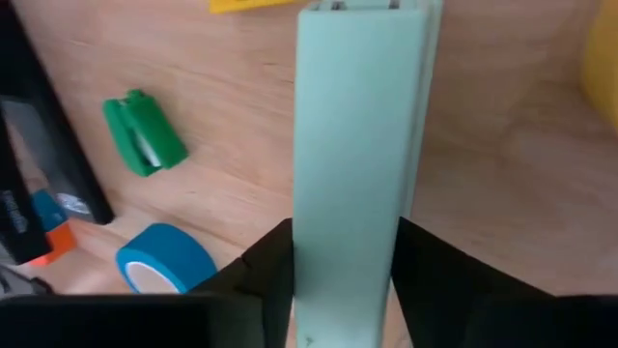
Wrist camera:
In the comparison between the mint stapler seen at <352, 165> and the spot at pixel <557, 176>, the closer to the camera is the mint stapler seen at <352, 165>.
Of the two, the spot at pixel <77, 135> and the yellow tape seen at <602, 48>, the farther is the spot at pixel <77, 135>.
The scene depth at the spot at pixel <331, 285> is 3.4 inches.
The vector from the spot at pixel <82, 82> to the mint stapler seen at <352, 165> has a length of 6.9 inches.
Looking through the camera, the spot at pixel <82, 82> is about 6.8 inches away.
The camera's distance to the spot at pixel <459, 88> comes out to 3.8 inches.
